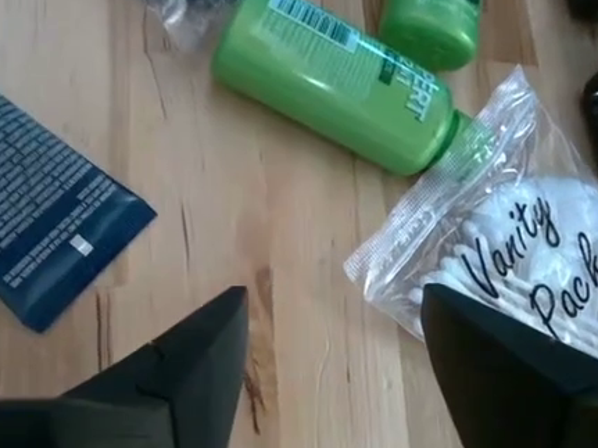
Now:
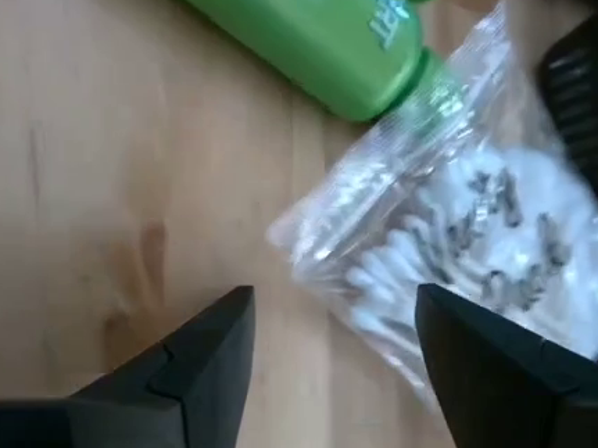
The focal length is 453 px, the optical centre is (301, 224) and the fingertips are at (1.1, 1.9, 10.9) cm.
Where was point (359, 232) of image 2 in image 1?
[416, 261]
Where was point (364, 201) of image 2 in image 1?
[417, 236]
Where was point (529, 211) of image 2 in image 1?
[567, 232]
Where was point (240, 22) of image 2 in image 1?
[313, 120]
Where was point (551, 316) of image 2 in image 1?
out of view
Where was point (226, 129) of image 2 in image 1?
[309, 192]
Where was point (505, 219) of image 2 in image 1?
[545, 240]
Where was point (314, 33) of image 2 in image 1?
[365, 120]
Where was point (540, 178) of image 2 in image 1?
[575, 202]
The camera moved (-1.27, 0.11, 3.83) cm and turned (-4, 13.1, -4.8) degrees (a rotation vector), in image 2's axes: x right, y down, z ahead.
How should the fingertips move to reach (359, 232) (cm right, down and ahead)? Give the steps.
Match in image 1: (416, 261)
Lens distortion: small
With the camera's turn undone = (416, 261) rotated by (4, -13.1, 4.8) degrees = (308, 233)
Disparity in x = 308 − 359 = -51 px
Pixels from centre = 308 − 301 = 7 px
Depth = (focal length × move right − pixels from centre × move ahead) / disparity = (453 × (-1.27) − 7 × 3.83) / (-51) = (-575.31 − 26.81) / (-51) = -602.12 / (-51) = 11.8 cm
Right of the camera = (x − centre x) × depth / focal length = (359 − 301) × 11.8 / 453 = 1.5 cm
Down from the camera = (y − centre y) × depth / focal length = (232 − 224) × 11.8 / 453 = 0.2 cm
Offset = (right, down, depth) − fingertips = (1.5, 0.2, 11.8) − (1.1, 1.9, 10.9) = (0.4, -1.7, 0.9) cm
Between the fingers? maybe
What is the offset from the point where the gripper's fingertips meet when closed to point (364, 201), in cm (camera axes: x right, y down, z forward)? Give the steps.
Match in image 1: (417, 236)
Lens distortion: small
With the camera's turn undone = (417, 236) rotated by (4, -13.1, 4.8) degrees = (311, 209)
Disparity in x = 311 − 364 = -53 px
Pixels from centre = 311 − 301 = 10 px
Depth = (focal length × move right − pixels from centre × move ahead) / disparity = (453 × (-1.27) − 10 × 3.83) / (-53) = (-575.31 − 38.3) / (-53) = -613.61 / (-53) = 11.6 cm
Right of the camera = (x − centre x) × depth / focal length = (364 − 301) × 11.6 / 453 = 1.6 cm
Down from the camera = (y − centre y) × depth / focal length = (201 − 224) × 11.6 / 453 = -0.6 cm
Offset = (right, down, depth) − fingertips = (1.6, -0.6, 11.6) − (1.1, 1.9, 10.9) = (0.5, -2.5, 0.7) cm
Between the fingers? no
